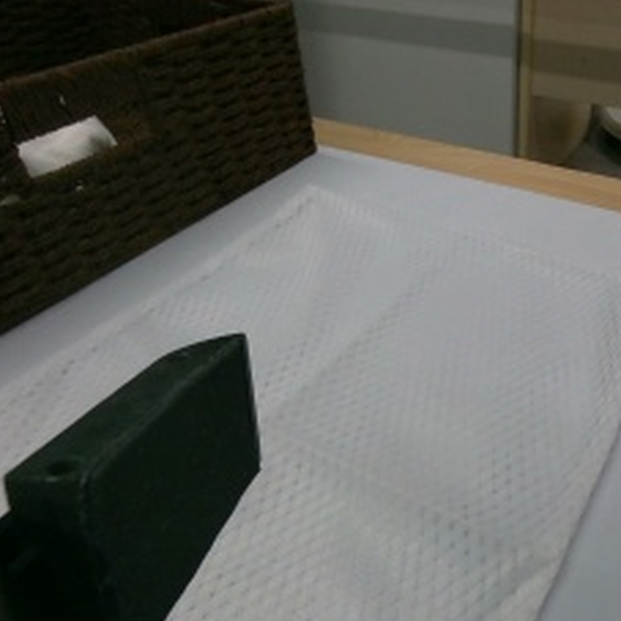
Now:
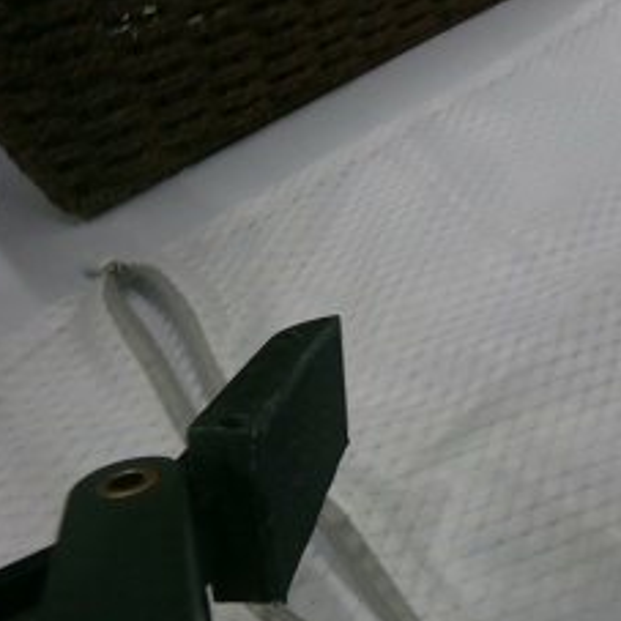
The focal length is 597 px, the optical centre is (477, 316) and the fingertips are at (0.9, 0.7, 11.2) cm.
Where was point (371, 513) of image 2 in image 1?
out of view
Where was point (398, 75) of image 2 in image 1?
[121, 281]
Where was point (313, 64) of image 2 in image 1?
[39, 282]
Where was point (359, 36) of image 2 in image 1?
[84, 254]
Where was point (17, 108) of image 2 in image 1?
out of view
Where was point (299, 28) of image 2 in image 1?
[20, 257]
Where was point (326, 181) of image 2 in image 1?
[45, 381]
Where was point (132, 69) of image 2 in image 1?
out of view
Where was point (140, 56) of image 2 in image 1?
out of view
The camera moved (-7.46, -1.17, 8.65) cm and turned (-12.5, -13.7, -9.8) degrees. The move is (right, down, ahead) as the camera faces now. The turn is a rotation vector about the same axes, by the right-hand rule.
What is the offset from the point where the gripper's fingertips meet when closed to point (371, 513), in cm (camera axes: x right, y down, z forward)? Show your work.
Same point in image 1: out of view, so can't triangulate
Depth ≈ 16.1 cm
Right of the camera = (x - centre x) * depth / focal length = (371 - 477) * 16.1 / 597 = -2.9 cm
Down from the camera = (y - centre y) * depth / focal length = (513 - 316) * 16.1 / 597 = 5.3 cm
From the fingertips = (right, down, depth) - fingertips = (-2.9, 5.3, 16.1) - (0.9, 0.7, 11.2) = (-3.8, 4.6, 4.9) cm
If I closed now, would that point be between the fingertips? no
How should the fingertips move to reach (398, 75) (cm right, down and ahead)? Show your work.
Same point in image 1: (121, 281)
Lens distortion: small
Without the rotation = (121, 281) rotated by (12.5, 13.7, 9.8) degrees = (303, 111)
Shift in x = 303 - 398 = -95 px
Pixels from centre = 303 - 477 = -174 px
Depth = (focal length * move right - pixels from centre * move ahead) / shift = (597 * (-7.46) - (-174) * 8.65) / (-95) = (-4453.62 - (-1505.1)) / (-95) = -2948.52 / (-95) = 31.0 cm
Right of the camera = (x - centre x) * depth / focal length = (398 - 477) * 31.0 / 597 = -4.1 cm
Down from the camera = (y - centre y) * depth / focal length = (75 - 316) * 31.0 / 597 = -12.5 cm
From the fingertips = (right, down, depth) - fingertips = (-4.1, -12.5, 31.0) - (0.9, 0.7, 11.2) = (-5.0, -13.2, 19.8) cm
If I closed now, would that point be between the fingertips? no
